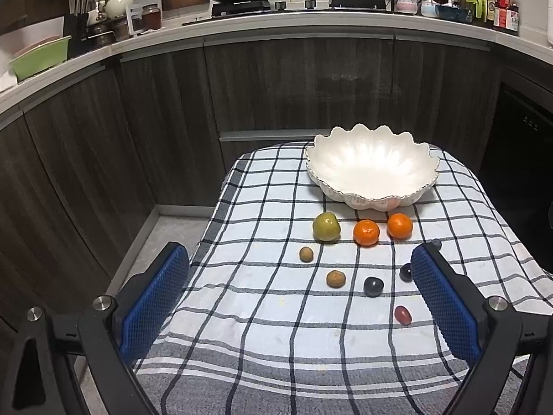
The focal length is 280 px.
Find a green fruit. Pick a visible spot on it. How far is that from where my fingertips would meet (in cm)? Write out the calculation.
Where the fingertips would meet: pixel (299, 240), depth ≈ 13.1 cm
Green fruit: pixel (326, 227), depth ≈ 44.7 cm
Ahead = object depth − fingertip depth = 44.7 − 13.1 = 31.6 cm
Right of the fingertips ≈ 4.5 cm
Down from the fingertips ≈ 6.4 cm
Distance = √(ahead² + right² + down²) = √(31.6² + 4.5² + 6.4²) = 32.6 cm
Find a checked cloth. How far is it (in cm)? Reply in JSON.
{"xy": [263, 355], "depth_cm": 29.3}
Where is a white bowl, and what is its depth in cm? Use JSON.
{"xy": [380, 170], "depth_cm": 63.3}
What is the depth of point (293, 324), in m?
0.332
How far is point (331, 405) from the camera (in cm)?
21.7
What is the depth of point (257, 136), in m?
0.956
